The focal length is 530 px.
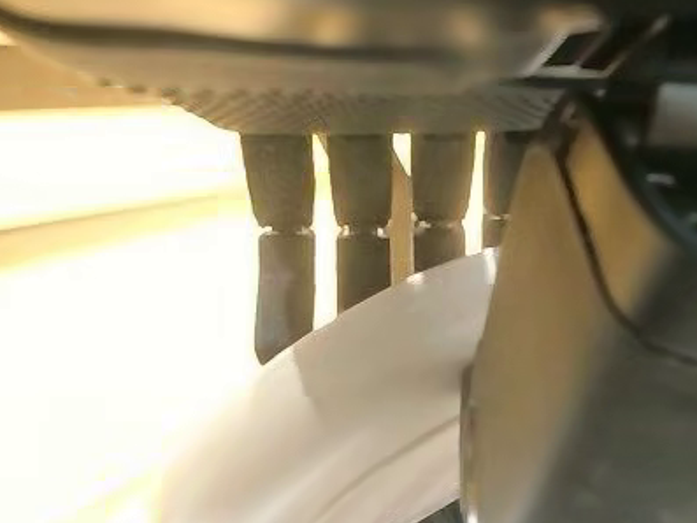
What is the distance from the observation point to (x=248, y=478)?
10.0 centimetres

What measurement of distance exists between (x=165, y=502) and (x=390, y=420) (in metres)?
0.050

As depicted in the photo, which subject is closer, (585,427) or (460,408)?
(585,427)

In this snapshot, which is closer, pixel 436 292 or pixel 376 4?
pixel 376 4

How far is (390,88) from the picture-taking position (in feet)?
0.211

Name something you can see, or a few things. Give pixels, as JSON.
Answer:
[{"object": "plate", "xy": [327, 441]}]

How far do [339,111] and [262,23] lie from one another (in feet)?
0.111

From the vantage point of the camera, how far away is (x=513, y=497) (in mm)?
73

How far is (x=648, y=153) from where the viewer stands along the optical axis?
0.155 feet

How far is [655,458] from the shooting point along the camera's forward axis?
5.6cm

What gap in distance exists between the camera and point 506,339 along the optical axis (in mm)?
70

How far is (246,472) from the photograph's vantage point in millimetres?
100

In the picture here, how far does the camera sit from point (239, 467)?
3.94 inches

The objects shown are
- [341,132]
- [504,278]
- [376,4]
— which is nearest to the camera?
[376,4]

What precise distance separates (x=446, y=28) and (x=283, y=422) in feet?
0.233

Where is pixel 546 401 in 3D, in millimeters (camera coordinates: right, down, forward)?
(23, 16, 59)

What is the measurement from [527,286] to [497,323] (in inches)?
0.43

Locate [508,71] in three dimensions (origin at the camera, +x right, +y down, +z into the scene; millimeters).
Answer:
(17, -20, 57)
